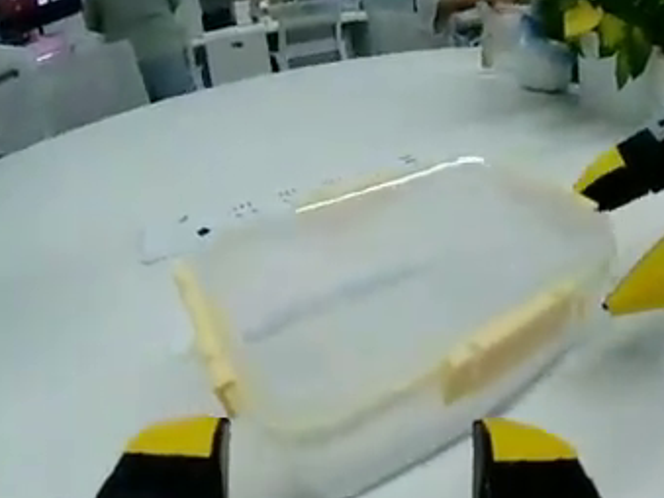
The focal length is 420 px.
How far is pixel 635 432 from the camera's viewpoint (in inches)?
5.62

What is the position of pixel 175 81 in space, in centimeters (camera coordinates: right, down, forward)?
(-89.9, -93.5, 208.9)

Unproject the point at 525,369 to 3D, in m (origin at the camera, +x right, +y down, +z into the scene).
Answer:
(0.085, 0.054, 0.163)

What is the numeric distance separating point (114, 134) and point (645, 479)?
78.7 centimetres

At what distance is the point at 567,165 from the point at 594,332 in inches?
9.33

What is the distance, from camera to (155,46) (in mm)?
1911

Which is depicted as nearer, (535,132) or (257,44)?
(535,132)

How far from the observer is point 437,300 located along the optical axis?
20.2 cm

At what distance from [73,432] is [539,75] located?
76.1 cm

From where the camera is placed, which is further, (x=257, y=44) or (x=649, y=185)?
(x=257, y=44)

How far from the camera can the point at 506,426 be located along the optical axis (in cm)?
9.8

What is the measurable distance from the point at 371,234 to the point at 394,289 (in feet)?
0.11

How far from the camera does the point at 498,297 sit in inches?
7.76

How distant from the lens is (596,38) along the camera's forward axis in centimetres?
40.6

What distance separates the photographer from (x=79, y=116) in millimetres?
970

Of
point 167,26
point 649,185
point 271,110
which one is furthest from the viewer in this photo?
point 167,26

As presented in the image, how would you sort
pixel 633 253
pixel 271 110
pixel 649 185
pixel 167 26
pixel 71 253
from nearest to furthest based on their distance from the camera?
pixel 649 185, pixel 633 253, pixel 71 253, pixel 271 110, pixel 167 26

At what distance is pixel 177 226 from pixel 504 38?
2.159 ft

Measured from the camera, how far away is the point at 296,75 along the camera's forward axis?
2.710ft

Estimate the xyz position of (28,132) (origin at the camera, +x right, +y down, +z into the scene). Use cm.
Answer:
(-85.8, -31.1, 89.5)

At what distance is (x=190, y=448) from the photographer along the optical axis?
0.09m

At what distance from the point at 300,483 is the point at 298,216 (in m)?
0.12

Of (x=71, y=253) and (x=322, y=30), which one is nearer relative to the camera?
(x=71, y=253)
